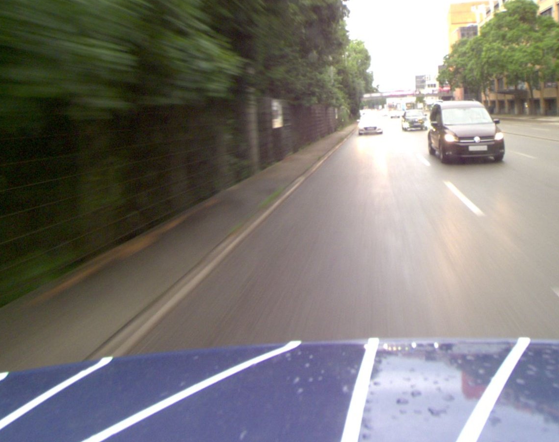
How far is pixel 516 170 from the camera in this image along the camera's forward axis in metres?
10.3

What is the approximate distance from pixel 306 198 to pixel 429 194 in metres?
2.45

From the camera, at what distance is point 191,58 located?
16.8 feet

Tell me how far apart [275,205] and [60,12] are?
5.43 m

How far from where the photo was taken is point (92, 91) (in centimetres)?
387

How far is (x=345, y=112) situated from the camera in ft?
137

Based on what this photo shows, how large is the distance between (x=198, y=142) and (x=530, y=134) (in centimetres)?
1853

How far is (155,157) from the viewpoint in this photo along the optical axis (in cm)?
735

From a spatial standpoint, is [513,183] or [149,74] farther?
[513,183]

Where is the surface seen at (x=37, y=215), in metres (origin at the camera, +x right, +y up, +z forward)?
(-2.63, 0.14, 5.86)

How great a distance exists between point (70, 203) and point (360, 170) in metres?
8.26

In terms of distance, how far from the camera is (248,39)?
21.5 feet

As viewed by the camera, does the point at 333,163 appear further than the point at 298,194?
Yes

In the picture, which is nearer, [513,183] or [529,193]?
[529,193]

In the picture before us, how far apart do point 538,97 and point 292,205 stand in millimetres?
66270

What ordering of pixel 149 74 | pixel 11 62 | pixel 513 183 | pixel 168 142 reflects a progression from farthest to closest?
pixel 513 183 → pixel 168 142 → pixel 149 74 → pixel 11 62

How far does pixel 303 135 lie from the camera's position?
60.2 ft

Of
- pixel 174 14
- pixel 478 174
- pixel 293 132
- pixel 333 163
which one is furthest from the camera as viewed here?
pixel 293 132

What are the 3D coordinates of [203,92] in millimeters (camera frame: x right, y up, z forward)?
(-833, 1438, 5103)

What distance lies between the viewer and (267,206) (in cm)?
796

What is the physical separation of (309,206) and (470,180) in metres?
3.96

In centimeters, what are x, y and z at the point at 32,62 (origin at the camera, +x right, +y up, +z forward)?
(-172, 115, 344)

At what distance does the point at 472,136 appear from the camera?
11915mm
